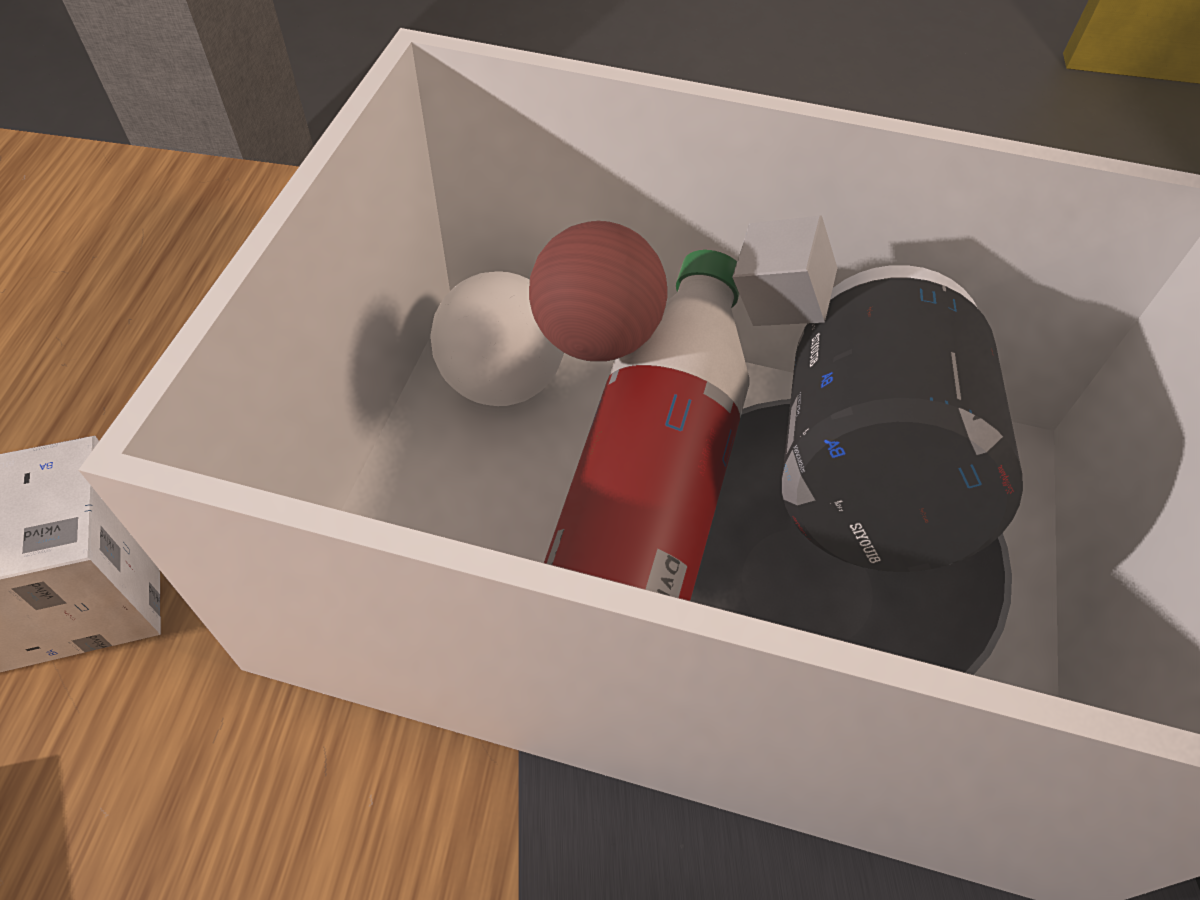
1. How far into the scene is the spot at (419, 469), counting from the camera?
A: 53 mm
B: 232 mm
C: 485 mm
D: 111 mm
C
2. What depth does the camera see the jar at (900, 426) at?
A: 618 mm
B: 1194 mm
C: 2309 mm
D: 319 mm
D
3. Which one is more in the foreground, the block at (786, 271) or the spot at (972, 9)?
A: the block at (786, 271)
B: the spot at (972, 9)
A
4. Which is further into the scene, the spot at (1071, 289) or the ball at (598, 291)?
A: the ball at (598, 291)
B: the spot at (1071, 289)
B
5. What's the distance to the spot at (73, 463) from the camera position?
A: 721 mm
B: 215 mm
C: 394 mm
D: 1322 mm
C
